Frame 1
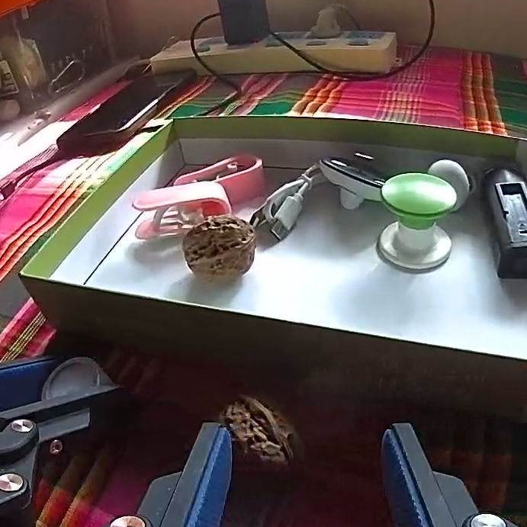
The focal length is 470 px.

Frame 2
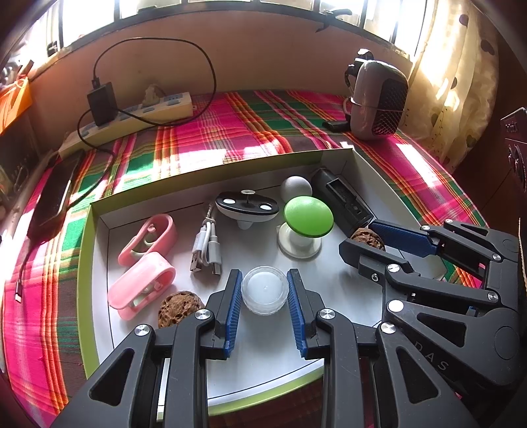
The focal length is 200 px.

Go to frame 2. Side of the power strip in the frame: left.
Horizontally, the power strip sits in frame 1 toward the right.
